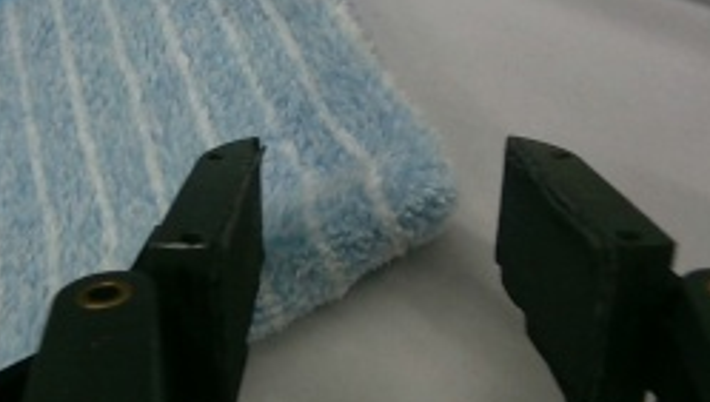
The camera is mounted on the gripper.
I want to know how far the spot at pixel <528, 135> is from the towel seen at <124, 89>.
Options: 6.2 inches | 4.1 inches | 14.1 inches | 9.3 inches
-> 4.1 inches
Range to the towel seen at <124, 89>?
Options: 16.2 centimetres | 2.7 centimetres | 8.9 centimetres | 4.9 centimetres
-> 16.2 centimetres
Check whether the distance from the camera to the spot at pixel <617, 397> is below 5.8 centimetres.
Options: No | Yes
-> No
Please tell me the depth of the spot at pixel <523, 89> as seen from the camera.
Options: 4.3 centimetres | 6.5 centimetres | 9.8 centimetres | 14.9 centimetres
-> 14.9 centimetres
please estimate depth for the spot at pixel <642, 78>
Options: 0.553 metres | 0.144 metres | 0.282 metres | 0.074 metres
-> 0.144 metres
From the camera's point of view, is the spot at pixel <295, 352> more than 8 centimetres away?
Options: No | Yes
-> Yes
